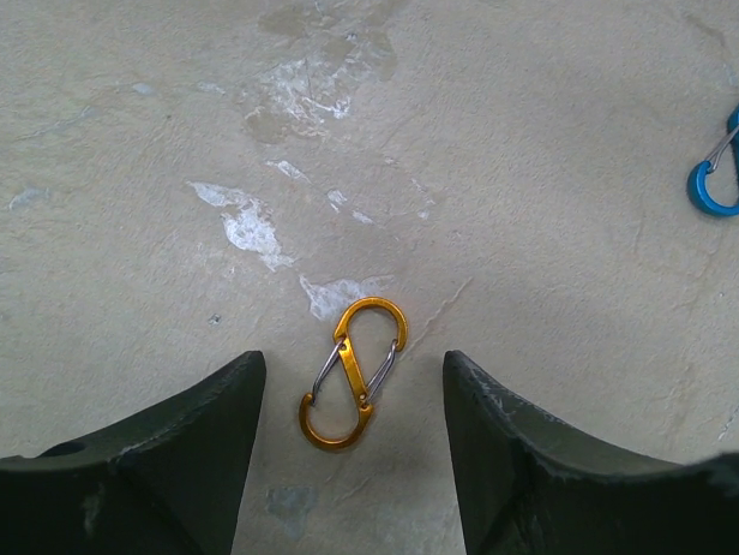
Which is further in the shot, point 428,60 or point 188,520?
point 428,60

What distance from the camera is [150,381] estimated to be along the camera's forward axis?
5.98 inches

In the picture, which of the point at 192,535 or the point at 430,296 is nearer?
the point at 192,535

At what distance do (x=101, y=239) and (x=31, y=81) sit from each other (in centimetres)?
5.9

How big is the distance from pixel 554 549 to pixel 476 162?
0.126 m

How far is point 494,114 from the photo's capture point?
161mm

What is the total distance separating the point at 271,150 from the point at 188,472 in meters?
0.107

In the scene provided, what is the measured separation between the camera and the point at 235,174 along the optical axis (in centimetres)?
15.7

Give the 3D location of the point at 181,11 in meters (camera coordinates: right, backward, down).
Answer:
(-0.064, -0.161, -0.091)

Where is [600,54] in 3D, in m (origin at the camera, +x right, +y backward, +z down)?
(0.082, -0.163, -0.079)

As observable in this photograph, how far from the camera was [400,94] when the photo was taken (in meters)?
0.161

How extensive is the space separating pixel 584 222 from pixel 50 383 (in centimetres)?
18.5

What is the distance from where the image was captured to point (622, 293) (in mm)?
158

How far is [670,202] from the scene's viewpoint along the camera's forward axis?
0.527 ft

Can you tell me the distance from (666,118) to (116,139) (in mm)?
190

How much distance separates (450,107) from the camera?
0.527ft

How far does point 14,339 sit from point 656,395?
8.44 inches

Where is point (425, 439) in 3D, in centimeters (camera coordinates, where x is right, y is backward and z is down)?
(1.8, -15.3, 5.3)

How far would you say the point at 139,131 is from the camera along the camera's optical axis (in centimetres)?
15.7

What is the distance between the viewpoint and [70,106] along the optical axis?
157 millimetres

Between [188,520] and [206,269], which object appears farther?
[206,269]
